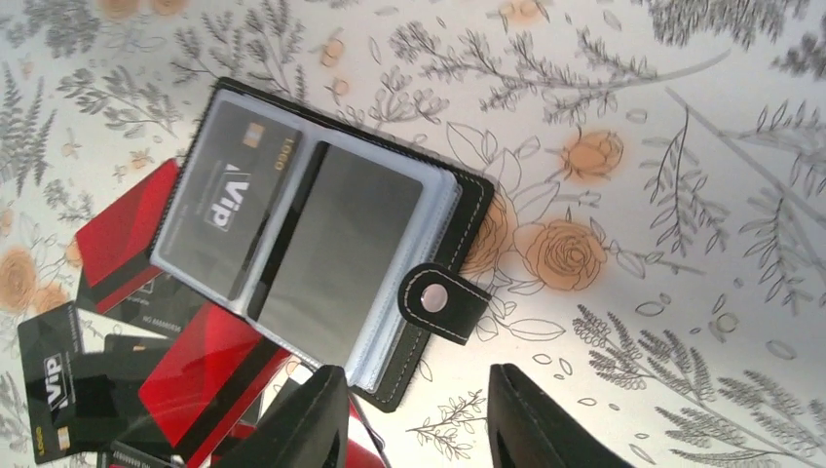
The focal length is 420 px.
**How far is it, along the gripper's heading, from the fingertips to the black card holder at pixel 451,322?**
In the gripper's forward direction, the gap from the tips to the black card holder at pixel 451,322 measures 49 mm.

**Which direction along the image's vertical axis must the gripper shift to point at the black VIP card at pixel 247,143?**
Pointing the TCP at the black VIP card at pixel 247,143 means moving it in the image up.

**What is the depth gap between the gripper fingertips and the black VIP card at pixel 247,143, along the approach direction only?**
For the fingertips to be even with the black VIP card at pixel 247,143, the arm must advance 126 mm.

